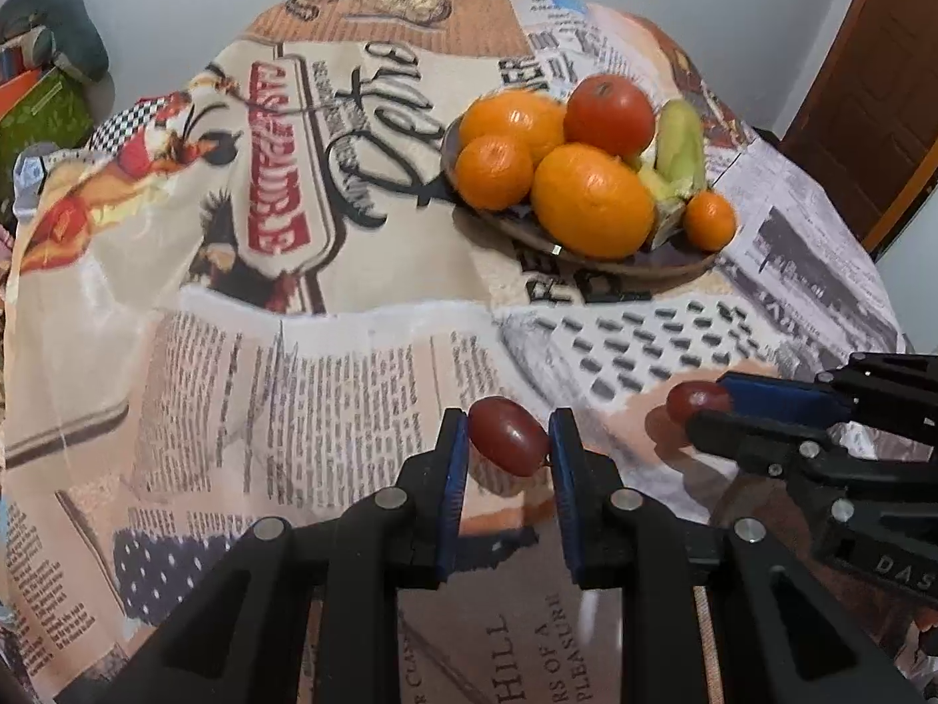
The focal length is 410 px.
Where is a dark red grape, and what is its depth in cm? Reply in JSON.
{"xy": [508, 436], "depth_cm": 11.6}
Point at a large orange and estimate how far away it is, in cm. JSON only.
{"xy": [589, 201], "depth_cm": 17.5}
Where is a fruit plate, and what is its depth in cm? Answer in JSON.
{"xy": [675, 259], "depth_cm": 21.9}
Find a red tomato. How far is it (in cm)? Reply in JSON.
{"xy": [608, 114], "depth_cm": 18.4}
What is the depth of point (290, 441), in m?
0.13
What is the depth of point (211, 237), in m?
0.17
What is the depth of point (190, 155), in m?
0.19
